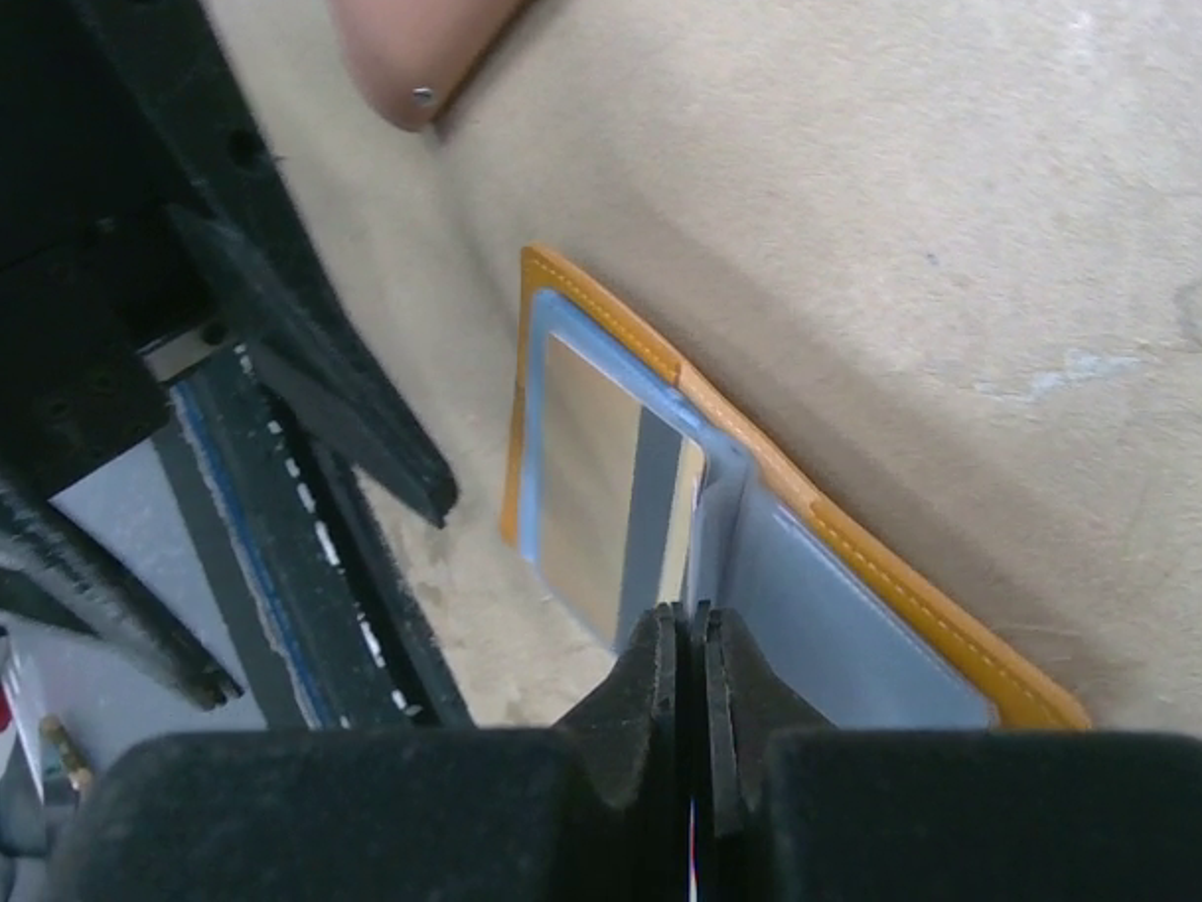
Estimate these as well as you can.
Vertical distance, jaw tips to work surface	61 mm.
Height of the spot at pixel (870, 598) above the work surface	34 mm.
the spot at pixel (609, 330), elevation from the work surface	27 mm.
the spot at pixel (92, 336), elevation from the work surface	104 mm.
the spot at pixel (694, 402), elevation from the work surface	31 mm.
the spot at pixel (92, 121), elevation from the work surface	104 mm.
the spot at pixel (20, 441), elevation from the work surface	118 mm.
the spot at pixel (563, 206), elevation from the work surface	0 mm.
